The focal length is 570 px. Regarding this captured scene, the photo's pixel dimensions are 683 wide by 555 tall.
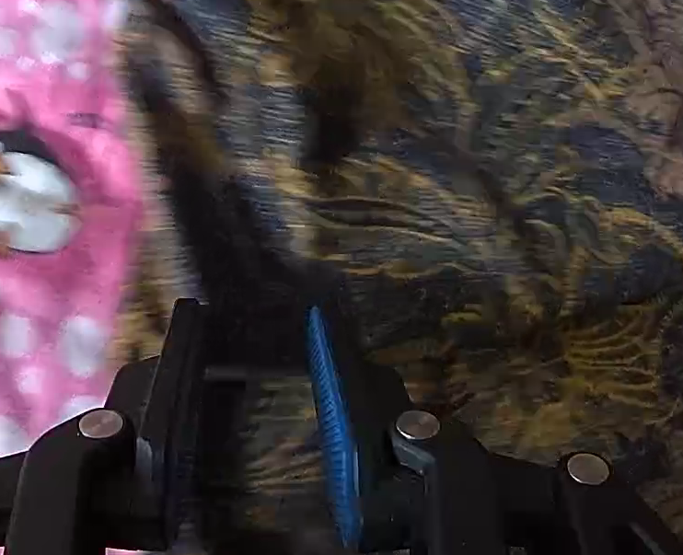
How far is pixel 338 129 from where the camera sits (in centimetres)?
14.8

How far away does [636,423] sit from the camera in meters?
0.149

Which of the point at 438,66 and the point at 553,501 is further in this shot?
the point at 438,66

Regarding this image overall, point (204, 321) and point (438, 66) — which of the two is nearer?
point (204, 321)

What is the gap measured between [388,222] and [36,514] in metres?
0.112

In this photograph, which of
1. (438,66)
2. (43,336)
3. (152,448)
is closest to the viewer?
(152,448)

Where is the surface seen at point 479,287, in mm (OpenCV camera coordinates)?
(37, 3, 151)

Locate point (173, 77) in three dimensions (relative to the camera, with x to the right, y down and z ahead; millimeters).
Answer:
(-43, -51, 135)

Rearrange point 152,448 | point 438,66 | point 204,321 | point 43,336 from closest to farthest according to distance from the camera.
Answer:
point 152,448 → point 204,321 → point 43,336 → point 438,66

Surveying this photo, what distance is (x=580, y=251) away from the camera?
0.518ft

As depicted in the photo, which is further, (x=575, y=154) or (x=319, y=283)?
(x=575, y=154)

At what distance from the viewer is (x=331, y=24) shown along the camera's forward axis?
0.149m

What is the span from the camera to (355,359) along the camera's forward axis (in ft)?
0.336

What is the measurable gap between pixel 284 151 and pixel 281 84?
0.018 metres

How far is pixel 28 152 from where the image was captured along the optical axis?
0.482 ft

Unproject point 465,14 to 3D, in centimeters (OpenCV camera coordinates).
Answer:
(4.2, -8.1, 16.4)

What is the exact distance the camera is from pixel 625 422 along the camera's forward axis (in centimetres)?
14.8

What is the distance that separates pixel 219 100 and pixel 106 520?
106 millimetres

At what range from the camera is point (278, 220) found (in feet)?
0.465

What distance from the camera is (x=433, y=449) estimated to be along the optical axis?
0.079 m

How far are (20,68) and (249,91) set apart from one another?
0.081m

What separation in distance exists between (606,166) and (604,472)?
4.80 inches

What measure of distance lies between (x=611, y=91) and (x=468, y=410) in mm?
115
